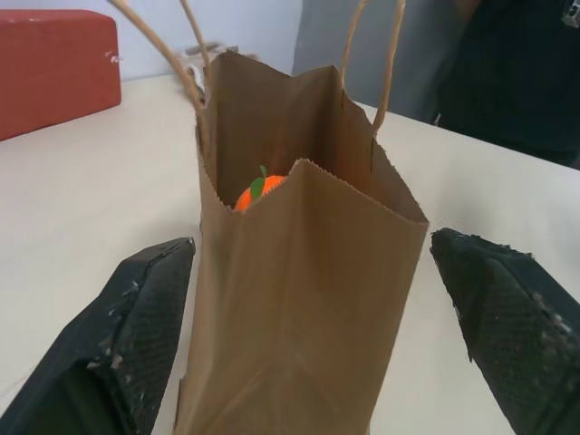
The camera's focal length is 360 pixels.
(1) what depth is the spot at (446, 217) at
(Unit: m)
Solution: Roughly 0.398 m
(2) Next, the distance between the spot at (87, 91) and the spot at (527, 378). (Unit: m)
Solution: Roughly 0.535 m
(3) Camera distance of the spot at (83, 130), in m?
Solution: Roughly 0.441 m
(4) Less than 0.029 m between the lens and the spot at (519, 379)? Answer yes or no.
Solution: No
